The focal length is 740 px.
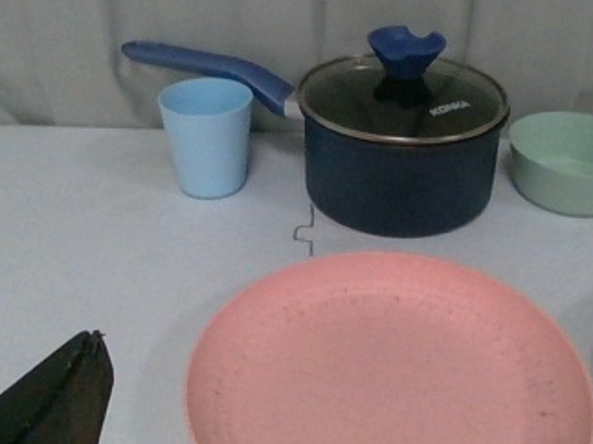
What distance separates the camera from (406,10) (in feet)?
2.037

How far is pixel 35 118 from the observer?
72.8 centimetres

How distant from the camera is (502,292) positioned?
0.480 metres

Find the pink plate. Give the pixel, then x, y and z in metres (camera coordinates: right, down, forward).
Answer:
(390, 400), at (0.056, 0.105, 0.436)

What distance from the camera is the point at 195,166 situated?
602 millimetres

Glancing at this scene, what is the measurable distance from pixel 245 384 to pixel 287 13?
1.100ft

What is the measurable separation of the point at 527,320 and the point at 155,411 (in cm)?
23.5

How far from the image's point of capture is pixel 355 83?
0.587 m

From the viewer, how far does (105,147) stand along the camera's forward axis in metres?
0.696

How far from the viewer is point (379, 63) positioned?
24.14 inches

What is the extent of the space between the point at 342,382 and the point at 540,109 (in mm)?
367

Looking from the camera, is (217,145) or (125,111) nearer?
(217,145)

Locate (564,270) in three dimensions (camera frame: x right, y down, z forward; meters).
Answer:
(0.201, 0.036, 0.545)

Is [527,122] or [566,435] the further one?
[527,122]

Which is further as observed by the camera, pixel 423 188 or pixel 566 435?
pixel 423 188

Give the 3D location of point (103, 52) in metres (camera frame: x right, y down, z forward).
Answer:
(-0.174, -0.154, 0.662)

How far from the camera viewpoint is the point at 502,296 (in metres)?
0.479

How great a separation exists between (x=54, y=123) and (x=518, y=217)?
45.2 centimetres
